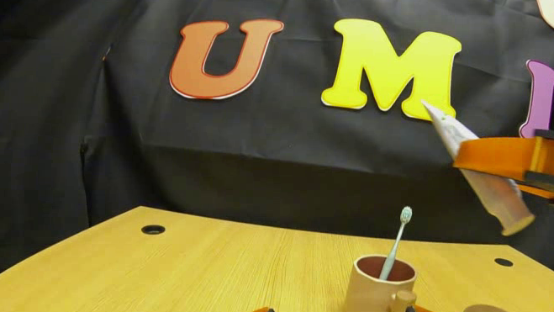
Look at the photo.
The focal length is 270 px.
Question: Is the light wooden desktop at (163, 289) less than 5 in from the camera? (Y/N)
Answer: N.

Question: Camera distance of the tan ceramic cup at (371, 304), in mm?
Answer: About 222 mm.

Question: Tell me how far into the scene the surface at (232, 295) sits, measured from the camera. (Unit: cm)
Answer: About 31.2 cm.

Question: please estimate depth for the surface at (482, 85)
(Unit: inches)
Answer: About 21.6 in.

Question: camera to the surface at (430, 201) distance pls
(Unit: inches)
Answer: About 22.5 in.

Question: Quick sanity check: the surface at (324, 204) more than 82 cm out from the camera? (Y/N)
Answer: N.

